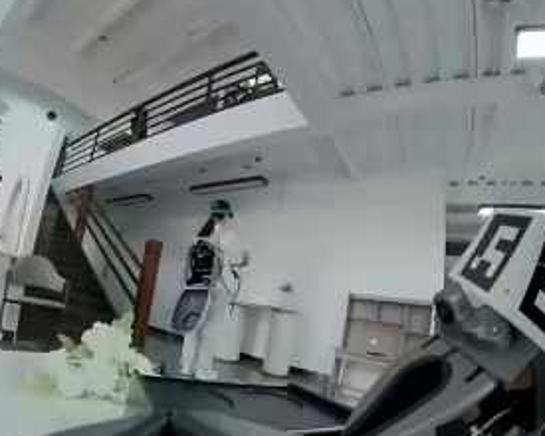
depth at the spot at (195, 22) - 13.9 ft.
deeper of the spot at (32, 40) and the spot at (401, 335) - The spot at (32, 40).
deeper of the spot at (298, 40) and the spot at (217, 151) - The spot at (217, 151).
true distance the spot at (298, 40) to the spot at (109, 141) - 12.2 ft.
